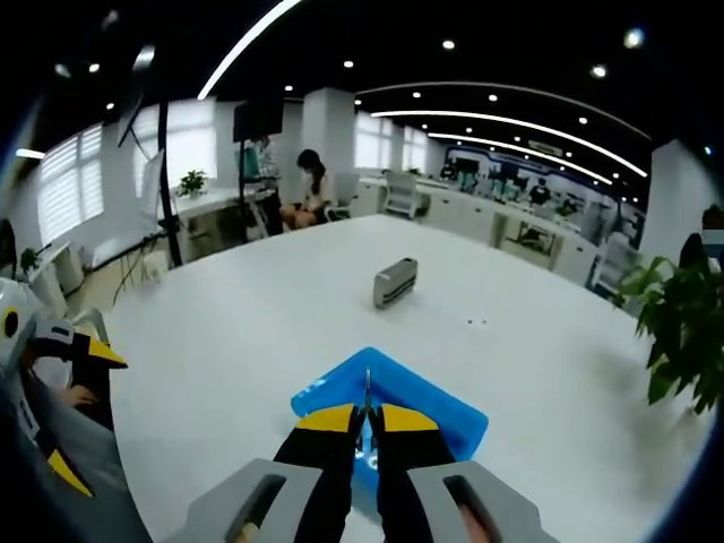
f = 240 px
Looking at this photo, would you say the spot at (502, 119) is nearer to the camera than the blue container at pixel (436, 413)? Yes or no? no
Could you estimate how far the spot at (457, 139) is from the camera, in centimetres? The spot at (457, 139) is at a depth of 509.9 centimetres.
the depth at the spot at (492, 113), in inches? In this image, the depth of the spot at (492, 113) is roughly 121.3 inches.
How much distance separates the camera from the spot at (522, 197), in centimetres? From the viewpoint of this photo, the spot at (522, 197) is 413.6 centimetres away.
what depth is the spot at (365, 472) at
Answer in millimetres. Measured from the camera, the spot at (365, 472) is 176 millimetres away.
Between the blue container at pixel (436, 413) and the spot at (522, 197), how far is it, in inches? From the spot at (522, 197) to the blue container at pixel (436, 413) it is 219.8 inches.
